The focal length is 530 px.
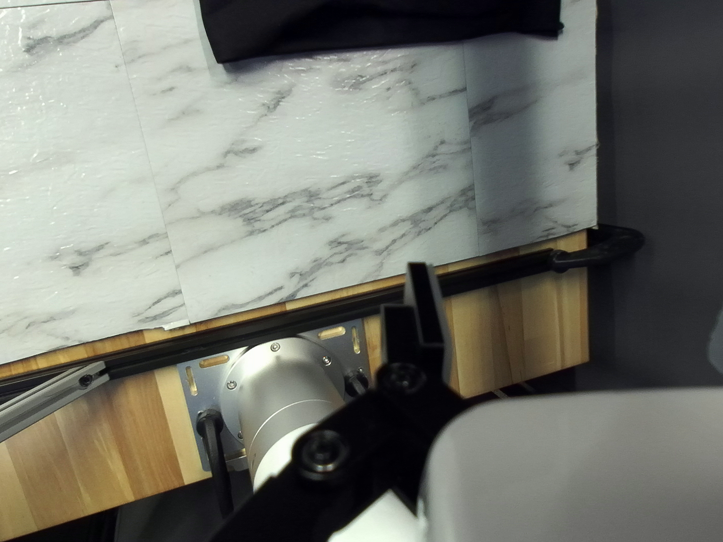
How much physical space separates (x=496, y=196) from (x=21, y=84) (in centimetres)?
43.9

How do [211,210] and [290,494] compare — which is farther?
[211,210]

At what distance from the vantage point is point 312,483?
9.1 cm

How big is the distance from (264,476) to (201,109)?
302mm

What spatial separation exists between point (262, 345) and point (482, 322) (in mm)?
250

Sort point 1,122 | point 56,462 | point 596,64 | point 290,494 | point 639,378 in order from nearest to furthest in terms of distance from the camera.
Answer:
point 290,494 → point 1,122 → point 56,462 → point 596,64 → point 639,378

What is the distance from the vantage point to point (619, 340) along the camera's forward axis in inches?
27.96

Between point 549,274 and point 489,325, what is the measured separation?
9.2cm

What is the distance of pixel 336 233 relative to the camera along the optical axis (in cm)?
51.6

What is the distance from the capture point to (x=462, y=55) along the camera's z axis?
514 millimetres

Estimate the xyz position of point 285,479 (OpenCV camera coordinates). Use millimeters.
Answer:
(-14, 37, 94)

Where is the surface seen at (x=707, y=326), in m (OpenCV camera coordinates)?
(0.379, 0.061, 0.584)

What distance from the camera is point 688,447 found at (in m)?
0.07

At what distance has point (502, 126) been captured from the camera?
545mm

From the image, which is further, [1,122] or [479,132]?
[479,132]

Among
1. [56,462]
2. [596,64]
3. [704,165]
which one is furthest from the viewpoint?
[596,64]

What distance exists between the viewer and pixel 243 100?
0.46m

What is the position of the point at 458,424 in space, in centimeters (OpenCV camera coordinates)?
(1.4, 2.3, 7.8)

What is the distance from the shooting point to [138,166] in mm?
447

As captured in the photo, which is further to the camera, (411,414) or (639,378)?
(639,378)

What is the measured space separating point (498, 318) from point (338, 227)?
0.22m

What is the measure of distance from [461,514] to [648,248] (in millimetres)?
648

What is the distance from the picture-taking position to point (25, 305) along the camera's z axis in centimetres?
44.4
